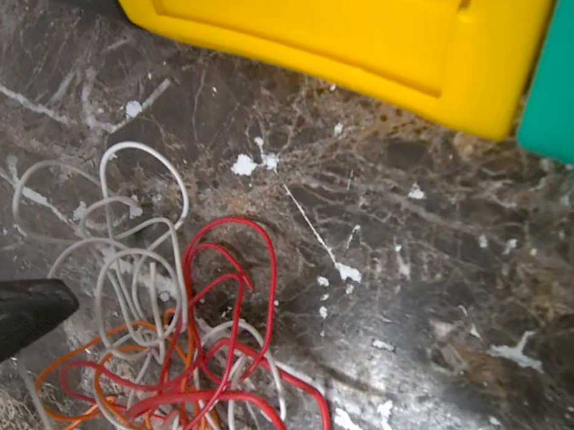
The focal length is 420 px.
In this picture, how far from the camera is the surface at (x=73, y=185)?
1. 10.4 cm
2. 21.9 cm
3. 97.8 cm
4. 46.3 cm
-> 2. 21.9 cm
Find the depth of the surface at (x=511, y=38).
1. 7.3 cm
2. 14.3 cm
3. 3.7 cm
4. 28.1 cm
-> 1. 7.3 cm
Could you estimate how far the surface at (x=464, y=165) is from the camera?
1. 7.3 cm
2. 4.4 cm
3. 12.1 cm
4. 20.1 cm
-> 3. 12.1 cm
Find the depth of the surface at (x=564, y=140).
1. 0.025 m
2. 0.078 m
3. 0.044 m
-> 2. 0.078 m
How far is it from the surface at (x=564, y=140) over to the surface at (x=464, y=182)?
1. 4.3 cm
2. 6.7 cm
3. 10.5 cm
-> 1. 4.3 cm
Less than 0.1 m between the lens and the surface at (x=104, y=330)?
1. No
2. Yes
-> 1. No
